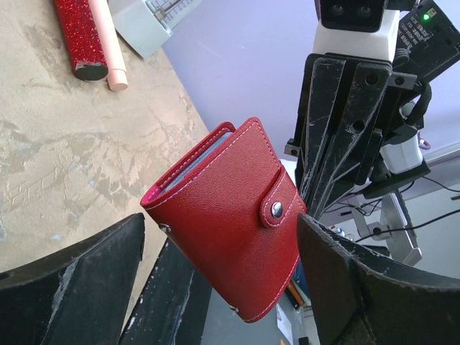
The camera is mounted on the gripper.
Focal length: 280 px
Find the left/right offset of the wallet relative to the tips of the gripper. (Unit: millimetres)
Answer:
Right by 4 mm.
How far in front of the end effector tip, along its axis, is the wallet? (Unit: millimetres)
Answer:
6 mm.
lateral delta fingertips to the pale pink tube
(Unit: millimetres)
Answer:
Left by 152 mm.
Would a move to the left bring the gripper in line with the red glittery microphone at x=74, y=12?
Answer:
Yes.
How far in the gripper's pointing direction does the red glittery microphone lie beyond the fingertips? (Unit: millimetres)
Answer:
293 mm.
